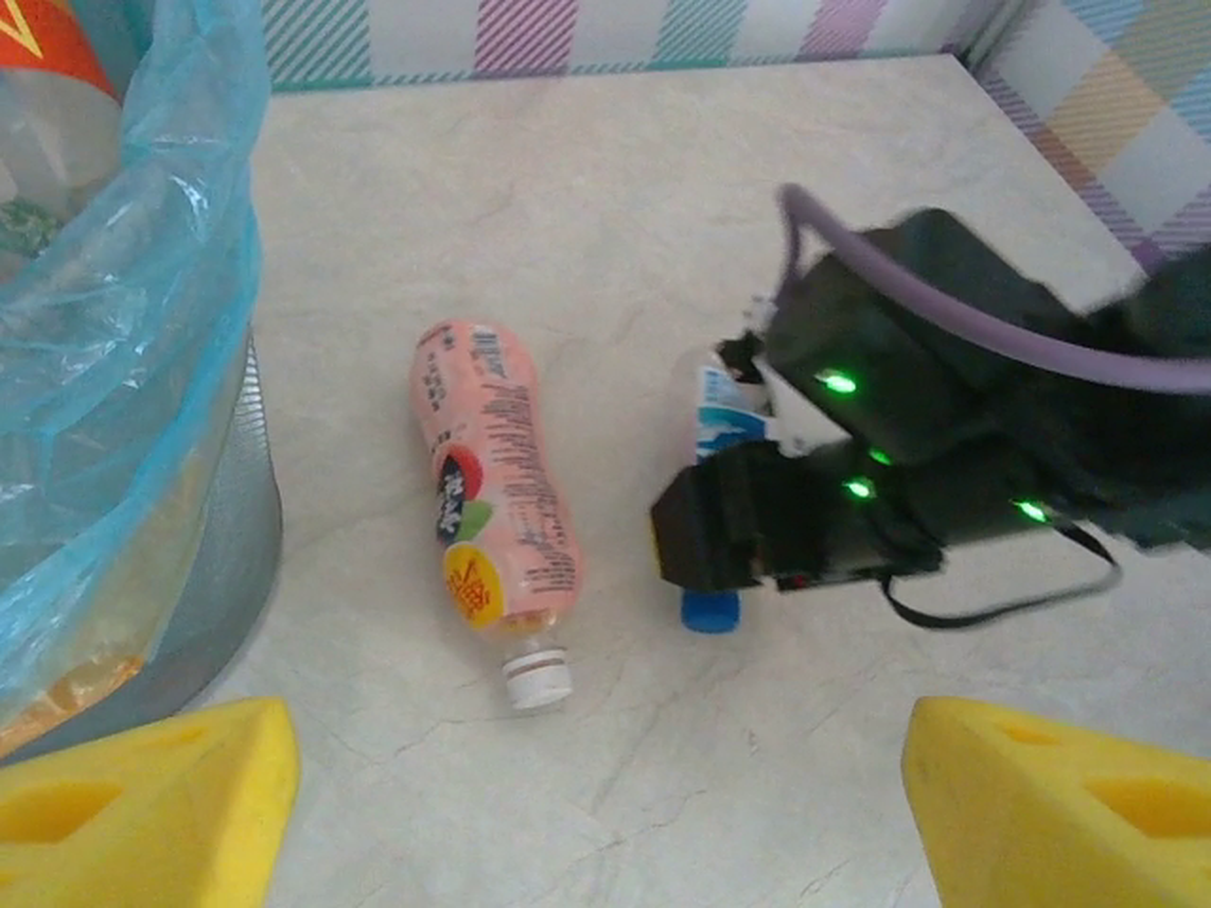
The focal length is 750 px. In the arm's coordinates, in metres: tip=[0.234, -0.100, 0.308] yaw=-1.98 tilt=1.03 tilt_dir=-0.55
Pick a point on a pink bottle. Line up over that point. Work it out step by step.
Pink bottle: at (511, 558)
Spot straight below the gripper: (448, 868)
Error right in the image ≈ 0.013 m
Error up in the image ≈ 0.124 m
Image right, in the arm's axes = (cos(yaw), sin(yaw)) = (cos(-1.98), sin(-1.98)) = (-0.398, -0.917)
Image up, in the arm's axes = (-sin(yaw), cos(yaw)) = (0.917, -0.398)
Move = error right * image right + error up * image up = 0.013 * (-0.398, -0.917) + 0.124 * (0.917, -0.398) = (0.109, -0.061) m
Target = tip + move = (0.234, -0.100) + (0.109, -0.061) = (0.343, -0.161) m
Length of the move = sqrt(0.109^2 + (-0.061)^2) = 0.125 m
Lined up before the move (within 0.02 m)? 0.125 >= 0.02, so no
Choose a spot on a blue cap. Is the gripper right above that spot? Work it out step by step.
Blue cap: at (708, 613)
Spot straight below the gripper: (448, 868)
Error right in the image ≈ 0.116 m
Error up in the image ≈ 0.112 m
Image right, in the arm's axes = (cos(yaw), sin(yaw)) = (cos(-1.98), sin(-1.98)) = (-0.398, -0.917)
Image up, in the arm's axes = (-sin(yaw), cos(yaw)) = (0.917, -0.398)
Move = error right * image right + error up * image up = 0.116 * (-0.398, -0.917) + 0.112 * (0.917, -0.398) = (0.057, -0.151) m
Target = tip + move = (0.234, -0.100) + (0.057, -0.151) = (0.291, -0.251) m
Length of the move = sqrt(0.057^2 + (-0.151)^2) = 0.161 m
Lined up (within 0.02 m)? 0.161 >= 0.02, so no
